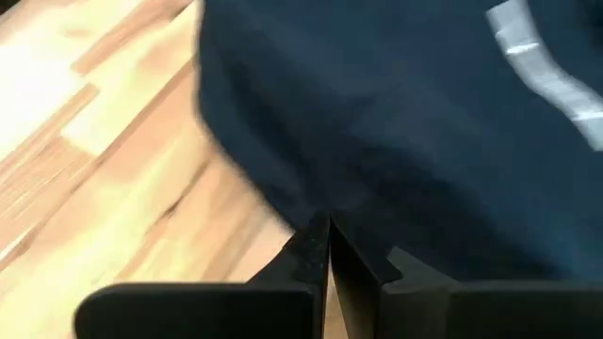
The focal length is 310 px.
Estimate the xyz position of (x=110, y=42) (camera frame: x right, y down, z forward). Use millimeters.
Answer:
(-187, -126, 293)

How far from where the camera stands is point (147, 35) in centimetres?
29.8

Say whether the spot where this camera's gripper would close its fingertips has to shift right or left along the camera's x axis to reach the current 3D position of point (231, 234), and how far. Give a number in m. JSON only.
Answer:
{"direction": "left", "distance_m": 0.066}

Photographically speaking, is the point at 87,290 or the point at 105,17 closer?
the point at 87,290

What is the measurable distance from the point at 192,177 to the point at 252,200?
5.3cm

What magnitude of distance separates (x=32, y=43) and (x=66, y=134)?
110 millimetres

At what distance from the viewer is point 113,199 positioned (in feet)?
0.795

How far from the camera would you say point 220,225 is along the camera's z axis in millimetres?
238

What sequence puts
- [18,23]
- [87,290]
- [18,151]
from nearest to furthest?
[87,290] < [18,151] < [18,23]

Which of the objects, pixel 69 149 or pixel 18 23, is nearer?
pixel 69 149

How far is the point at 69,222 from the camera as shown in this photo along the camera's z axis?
0.772 ft

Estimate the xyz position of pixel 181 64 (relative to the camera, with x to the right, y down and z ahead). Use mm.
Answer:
(-116, -102, 288)

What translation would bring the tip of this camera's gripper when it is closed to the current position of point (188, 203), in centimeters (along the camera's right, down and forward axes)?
(-10.2, 0.6, 13.3)

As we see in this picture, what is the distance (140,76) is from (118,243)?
0.500 feet

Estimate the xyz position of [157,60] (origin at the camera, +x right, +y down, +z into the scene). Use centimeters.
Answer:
(-13.9, -10.6, 28.8)

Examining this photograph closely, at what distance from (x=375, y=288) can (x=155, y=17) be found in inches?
13.60

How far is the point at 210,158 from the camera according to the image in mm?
257

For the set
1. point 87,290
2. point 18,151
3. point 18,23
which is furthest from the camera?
point 18,23

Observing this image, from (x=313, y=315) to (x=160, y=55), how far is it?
31.8 centimetres

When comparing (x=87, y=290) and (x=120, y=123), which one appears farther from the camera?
(x=120, y=123)

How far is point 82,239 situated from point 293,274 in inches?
9.45

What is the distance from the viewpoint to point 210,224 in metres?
0.238

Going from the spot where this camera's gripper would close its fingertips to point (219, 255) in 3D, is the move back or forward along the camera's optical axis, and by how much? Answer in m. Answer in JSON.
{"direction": "forward", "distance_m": 0.121}

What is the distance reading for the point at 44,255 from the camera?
0.226 metres

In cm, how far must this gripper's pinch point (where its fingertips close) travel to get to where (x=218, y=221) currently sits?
15.2

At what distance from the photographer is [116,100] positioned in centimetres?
27.3

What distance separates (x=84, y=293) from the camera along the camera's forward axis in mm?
218
